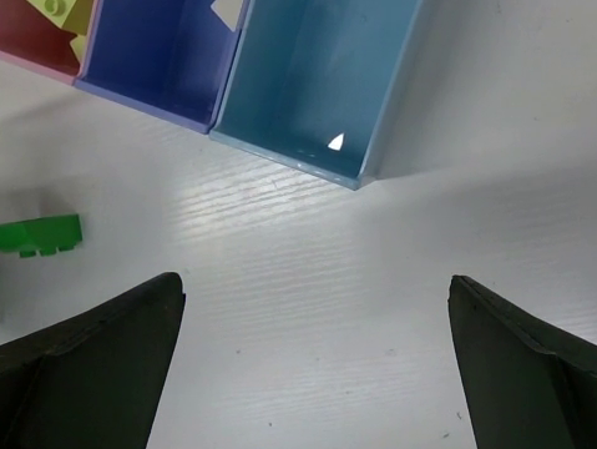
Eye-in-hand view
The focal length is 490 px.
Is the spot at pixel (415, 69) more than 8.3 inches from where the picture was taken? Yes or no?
yes
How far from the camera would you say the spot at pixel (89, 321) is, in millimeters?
107 millimeters
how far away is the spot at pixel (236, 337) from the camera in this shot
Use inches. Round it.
13 inches
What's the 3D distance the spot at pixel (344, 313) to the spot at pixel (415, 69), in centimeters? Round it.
15 centimeters
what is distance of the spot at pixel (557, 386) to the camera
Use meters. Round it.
0.07 meters
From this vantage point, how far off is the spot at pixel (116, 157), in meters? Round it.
0.33 meters
